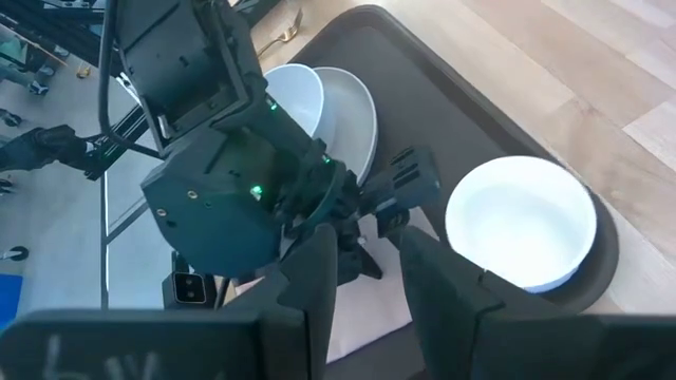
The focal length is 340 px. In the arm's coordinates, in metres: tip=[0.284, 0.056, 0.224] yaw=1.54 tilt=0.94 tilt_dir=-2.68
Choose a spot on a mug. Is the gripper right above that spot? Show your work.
Mug: pixel (518, 223)
Spot straight below the gripper: (498, 310)
Offset right in the image ~ 0.030 m
Offset up in the image ~ 0.063 m
Image right, in the arm's axes = (cos(yaw), sin(yaw)) = (cos(1.54), sin(1.54)) = (0.031, 1.000)
Image up, in the arm's axes = (-sin(yaw), cos(yaw)) = (-1.000, 0.031)
Move = offset right * image right + offset up * image up = 0.030 * (0.031, 1.000) + 0.063 * (-1.000, 0.031) = (-0.062, 0.032) m
Goal = tip + move = (0.284, 0.056) + (-0.062, 0.032) = (0.222, 0.088) m
Distance to move = sqrt((-0.062)**2 + 0.032**2) = 0.070 m
Lined up (within 0.02 m)? 0.070 >= 0.02, so no
